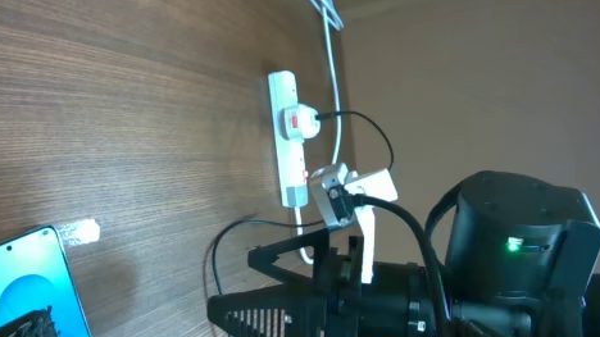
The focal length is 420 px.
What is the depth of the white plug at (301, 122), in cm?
60.8
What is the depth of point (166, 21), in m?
0.42
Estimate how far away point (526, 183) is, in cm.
24.1
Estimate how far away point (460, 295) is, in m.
0.26
